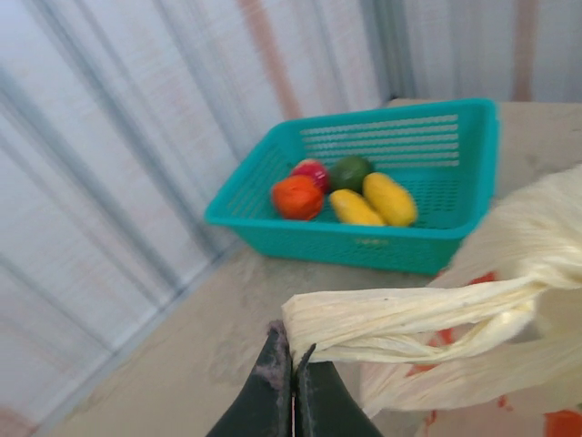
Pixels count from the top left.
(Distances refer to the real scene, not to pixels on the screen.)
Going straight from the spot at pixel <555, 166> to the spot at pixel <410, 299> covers 52.7 cm.
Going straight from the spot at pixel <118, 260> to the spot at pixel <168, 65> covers 28.3 cm.
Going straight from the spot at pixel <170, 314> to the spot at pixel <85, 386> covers 14.8 cm.
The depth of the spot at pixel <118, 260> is 50.2 cm.
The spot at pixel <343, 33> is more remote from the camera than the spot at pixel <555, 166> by 21.5 cm.
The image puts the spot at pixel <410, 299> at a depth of 8.0 cm.
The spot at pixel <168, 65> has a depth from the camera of 48.6 cm.
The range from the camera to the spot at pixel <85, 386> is 49.5 cm.
